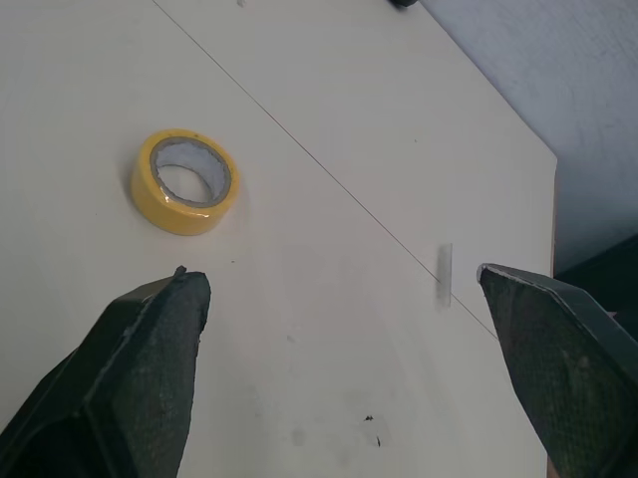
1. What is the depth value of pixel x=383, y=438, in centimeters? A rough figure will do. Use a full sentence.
The z-distance from the camera to pixel x=383, y=438 is 18 centimeters.
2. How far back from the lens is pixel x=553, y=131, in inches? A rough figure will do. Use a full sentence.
In camera coordinates, pixel x=553, y=131 has a depth of 24 inches.
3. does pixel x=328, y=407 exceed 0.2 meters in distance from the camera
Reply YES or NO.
NO
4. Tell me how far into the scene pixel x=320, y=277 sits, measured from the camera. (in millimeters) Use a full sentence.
The depth of pixel x=320, y=277 is 205 millimeters.
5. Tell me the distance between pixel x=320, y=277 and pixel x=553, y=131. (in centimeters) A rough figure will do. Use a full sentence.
The distance of pixel x=320, y=277 from pixel x=553, y=131 is about 58 centimeters.
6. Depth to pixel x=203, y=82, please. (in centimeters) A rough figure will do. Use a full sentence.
The estimated depth of pixel x=203, y=82 from the camera is 21 centimeters.
